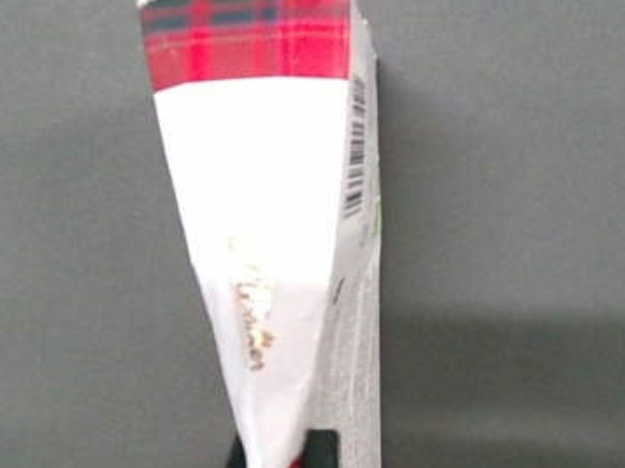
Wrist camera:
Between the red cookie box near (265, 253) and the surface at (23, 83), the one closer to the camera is the red cookie box near (265, 253).
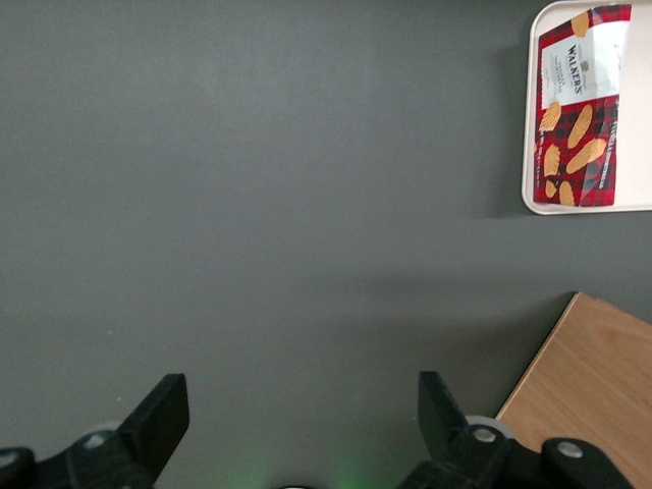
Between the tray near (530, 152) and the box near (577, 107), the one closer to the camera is the box.
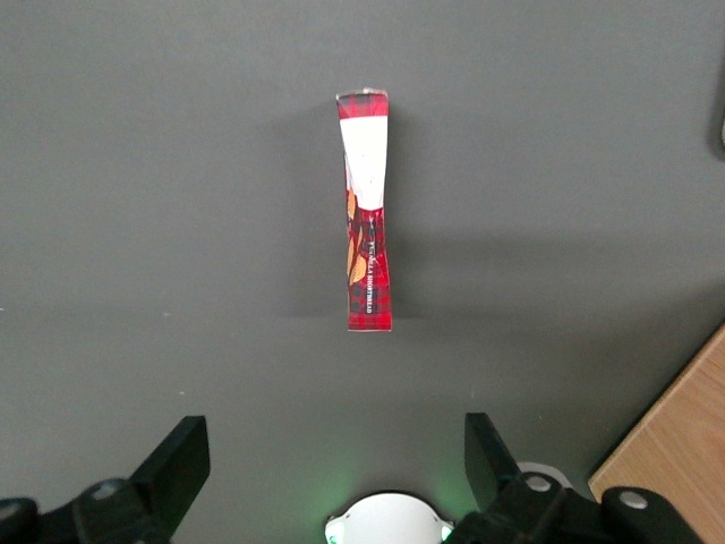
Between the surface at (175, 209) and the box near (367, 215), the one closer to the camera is the box near (367, 215).
